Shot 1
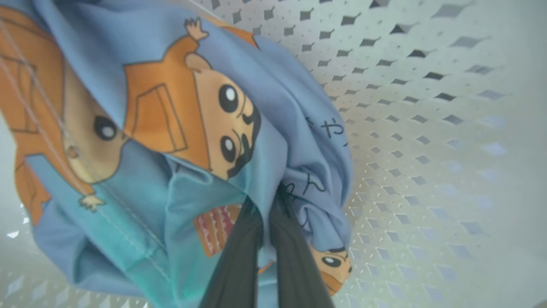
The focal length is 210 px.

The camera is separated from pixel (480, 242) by 9 cm.
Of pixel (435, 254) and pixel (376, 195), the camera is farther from pixel (376, 195).
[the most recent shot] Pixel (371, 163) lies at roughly 13 cm from the camera.
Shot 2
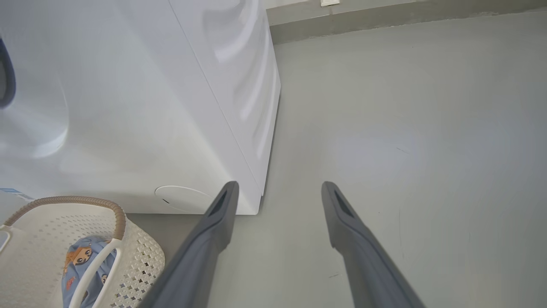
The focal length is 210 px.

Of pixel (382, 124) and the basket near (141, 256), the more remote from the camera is pixel (382, 124).
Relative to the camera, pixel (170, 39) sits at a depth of 17 cm.
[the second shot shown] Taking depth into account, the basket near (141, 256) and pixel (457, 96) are 68 cm apart.
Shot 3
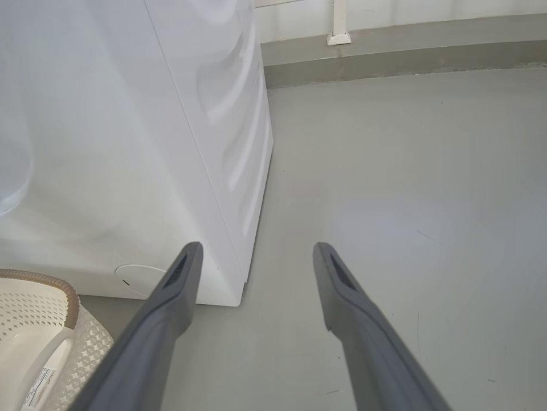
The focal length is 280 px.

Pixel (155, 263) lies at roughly 32 cm from the camera.
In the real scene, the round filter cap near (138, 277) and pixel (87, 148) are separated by 22 cm, point to point.
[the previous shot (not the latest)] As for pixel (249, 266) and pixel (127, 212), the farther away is pixel (127, 212).
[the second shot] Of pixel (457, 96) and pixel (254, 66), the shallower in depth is pixel (254, 66).
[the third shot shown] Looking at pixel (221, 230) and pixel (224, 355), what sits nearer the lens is pixel (221, 230).
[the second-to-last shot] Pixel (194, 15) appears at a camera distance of 20 cm.
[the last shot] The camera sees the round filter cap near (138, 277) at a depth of 36 cm.
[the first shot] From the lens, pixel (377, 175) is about 13 cm away.
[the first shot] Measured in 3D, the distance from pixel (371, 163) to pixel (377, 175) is 1 cm.
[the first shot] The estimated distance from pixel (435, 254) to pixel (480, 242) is 2 cm.
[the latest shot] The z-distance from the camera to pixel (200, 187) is 26 cm.
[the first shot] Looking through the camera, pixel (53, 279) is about 13 cm away.
